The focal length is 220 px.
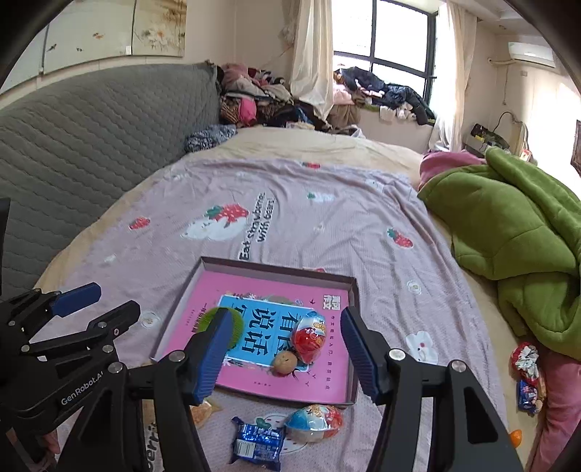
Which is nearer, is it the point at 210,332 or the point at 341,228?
the point at 210,332

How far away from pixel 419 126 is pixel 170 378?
2.999 m

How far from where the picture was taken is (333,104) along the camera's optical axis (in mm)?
1931

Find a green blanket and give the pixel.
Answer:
(515, 232)

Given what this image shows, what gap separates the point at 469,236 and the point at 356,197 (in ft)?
1.193

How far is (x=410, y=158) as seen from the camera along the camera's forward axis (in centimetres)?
108.3

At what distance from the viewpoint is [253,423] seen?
0.227 meters

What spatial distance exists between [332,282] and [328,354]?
13.4 cm

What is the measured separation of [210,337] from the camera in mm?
88

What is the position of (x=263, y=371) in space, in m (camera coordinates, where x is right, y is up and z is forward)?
(-0.036, -0.169, 0.288)

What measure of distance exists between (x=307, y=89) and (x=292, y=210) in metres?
1.911

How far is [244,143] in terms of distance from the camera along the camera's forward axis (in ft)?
3.626

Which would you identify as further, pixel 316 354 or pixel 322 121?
pixel 322 121

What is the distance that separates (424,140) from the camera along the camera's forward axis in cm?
212.6

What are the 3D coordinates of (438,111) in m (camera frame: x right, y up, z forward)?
(1.941, 1.853, 1.954)

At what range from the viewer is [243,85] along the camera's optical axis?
4.542ft

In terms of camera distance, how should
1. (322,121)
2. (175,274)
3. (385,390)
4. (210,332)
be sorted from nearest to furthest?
(385,390)
(210,332)
(175,274)
(322,121)

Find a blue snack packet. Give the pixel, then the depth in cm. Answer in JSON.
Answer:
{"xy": [258, 442], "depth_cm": 19.0}

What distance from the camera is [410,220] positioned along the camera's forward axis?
0.562 m
